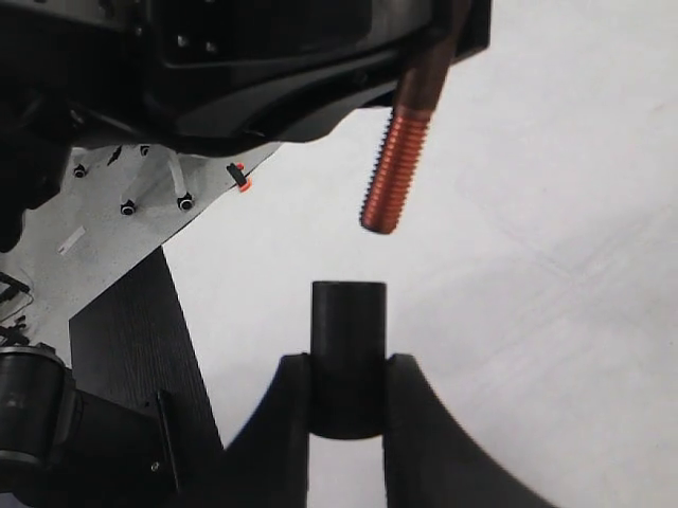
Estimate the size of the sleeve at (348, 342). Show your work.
Physical size ≈ 3.2 cm
Opposite edges: (348, 282), (348, 439)
Size in pixels = 439 - 282 = 157 px
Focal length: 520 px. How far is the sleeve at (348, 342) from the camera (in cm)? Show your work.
Depth = focal length · physical size / size in pixels = 520 · 3.2 / 157 = 10.6 cm
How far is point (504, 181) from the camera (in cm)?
46.9
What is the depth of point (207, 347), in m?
0.535
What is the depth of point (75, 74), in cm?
12.5
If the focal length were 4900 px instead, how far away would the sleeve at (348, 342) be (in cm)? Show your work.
Depth = focal length · physical size / size in pixels = 4900 · 3.2 / 157 = 99.9 cm
